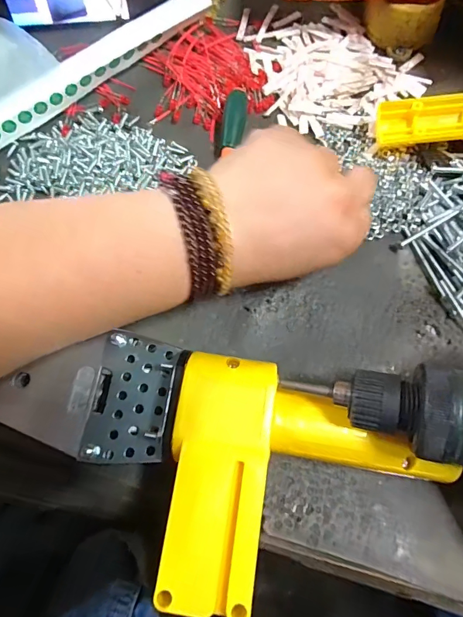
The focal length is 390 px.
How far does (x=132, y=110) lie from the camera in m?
0.299

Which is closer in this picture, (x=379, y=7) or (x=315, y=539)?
(x=315, y=539)

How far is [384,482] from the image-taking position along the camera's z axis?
234 millimetres

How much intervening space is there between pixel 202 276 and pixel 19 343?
87 mm

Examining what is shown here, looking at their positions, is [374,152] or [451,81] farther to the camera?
[451,81]

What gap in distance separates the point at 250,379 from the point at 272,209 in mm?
86

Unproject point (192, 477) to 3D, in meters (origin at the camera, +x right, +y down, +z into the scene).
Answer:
(-0.018, 0.078, 0.186)

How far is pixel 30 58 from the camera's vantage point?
0.304m

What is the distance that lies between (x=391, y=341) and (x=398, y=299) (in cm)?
3.0

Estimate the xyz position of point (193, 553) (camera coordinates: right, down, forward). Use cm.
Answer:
(-1.7, 10.7, 17.9)

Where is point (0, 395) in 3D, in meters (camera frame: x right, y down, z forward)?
(-0.127, 0.047, 0.219)

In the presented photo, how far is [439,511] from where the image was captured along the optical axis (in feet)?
0.754

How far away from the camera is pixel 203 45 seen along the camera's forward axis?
307 mm

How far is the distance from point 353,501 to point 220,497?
0.300 feet

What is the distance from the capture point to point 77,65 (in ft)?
0.918

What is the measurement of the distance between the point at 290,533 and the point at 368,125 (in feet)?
0.919

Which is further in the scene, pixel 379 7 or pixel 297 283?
pixel 379 7

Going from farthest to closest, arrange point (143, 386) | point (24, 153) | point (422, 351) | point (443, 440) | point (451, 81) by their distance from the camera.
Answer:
point (451, 81) → point (24, 153) → point (422, 351) → point (143, 386) → point (443, 440)

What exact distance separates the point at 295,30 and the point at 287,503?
357mm

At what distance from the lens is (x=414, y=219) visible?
27.3cm

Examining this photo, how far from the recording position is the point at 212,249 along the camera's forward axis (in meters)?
0.188

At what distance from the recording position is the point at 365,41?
0.312 meters

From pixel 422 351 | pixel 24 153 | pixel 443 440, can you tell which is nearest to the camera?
pixel 443 440
